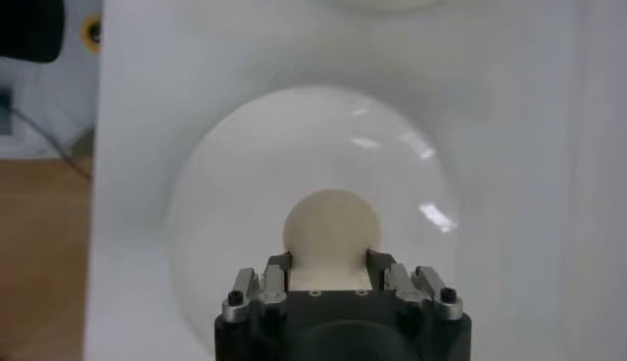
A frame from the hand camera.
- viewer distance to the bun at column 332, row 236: 23.5 centimeters
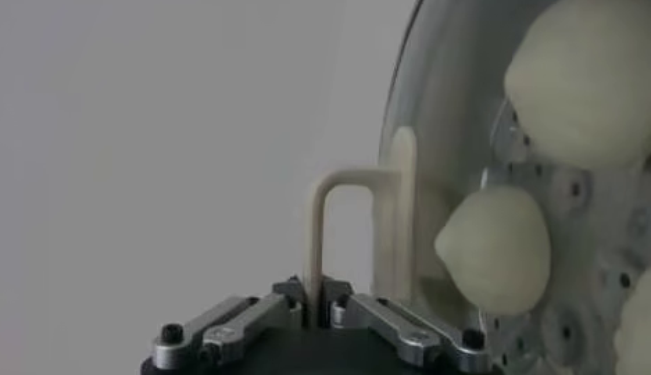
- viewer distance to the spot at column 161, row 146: 49.9 centimeters
